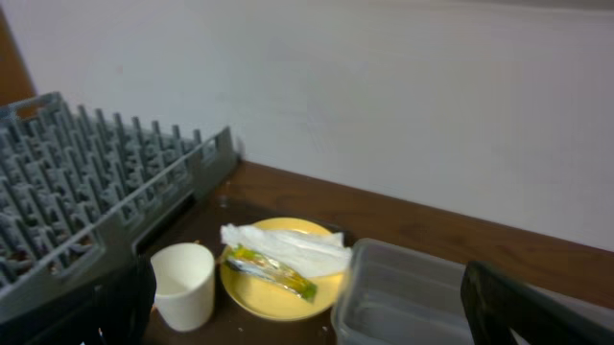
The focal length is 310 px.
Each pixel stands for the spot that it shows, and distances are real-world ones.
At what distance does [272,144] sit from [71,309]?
0.623 m

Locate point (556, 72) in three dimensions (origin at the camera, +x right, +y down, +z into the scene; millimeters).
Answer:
(361, -141, 441)

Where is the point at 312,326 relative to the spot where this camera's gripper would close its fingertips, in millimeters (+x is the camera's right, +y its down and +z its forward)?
(10, 160, 295)

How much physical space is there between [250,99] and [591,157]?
59.2 centimetres

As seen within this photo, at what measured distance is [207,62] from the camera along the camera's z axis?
0.639m

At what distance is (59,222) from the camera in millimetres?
498

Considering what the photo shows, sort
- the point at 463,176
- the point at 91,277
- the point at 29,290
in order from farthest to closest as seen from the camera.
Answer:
the point at 463,176 > the point at 91,277 > the point at 29,290

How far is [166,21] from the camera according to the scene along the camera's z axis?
0.627m

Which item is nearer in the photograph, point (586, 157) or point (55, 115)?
point (586, 157)

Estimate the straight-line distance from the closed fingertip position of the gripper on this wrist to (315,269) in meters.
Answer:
0.375

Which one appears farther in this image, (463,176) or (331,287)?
(463,176)

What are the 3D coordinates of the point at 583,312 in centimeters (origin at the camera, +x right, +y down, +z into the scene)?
(28.7, 14.6, 31.8)

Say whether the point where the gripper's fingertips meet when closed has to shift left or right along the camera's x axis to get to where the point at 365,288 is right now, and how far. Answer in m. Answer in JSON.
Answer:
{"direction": "right", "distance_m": 0.082}

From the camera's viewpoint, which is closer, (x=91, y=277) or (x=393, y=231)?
(x=91, y=277)

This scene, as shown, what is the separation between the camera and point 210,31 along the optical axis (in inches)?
23.74

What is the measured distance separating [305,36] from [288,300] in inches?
16.91

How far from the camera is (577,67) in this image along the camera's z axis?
43.0cm

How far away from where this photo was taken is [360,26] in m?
0.506

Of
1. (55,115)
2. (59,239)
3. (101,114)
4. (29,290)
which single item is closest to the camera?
(29,290)

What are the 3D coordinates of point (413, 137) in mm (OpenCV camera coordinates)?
(196, -61, 563)

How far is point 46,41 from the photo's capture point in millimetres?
772

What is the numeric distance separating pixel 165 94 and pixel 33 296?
50.2cm

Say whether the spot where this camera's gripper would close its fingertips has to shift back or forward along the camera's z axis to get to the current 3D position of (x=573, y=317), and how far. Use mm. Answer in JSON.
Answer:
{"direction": "back", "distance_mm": 34}

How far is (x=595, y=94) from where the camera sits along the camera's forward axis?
0.436m

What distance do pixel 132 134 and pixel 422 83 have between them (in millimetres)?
651

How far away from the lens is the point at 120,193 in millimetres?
572

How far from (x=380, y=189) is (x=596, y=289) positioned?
0.362 metres
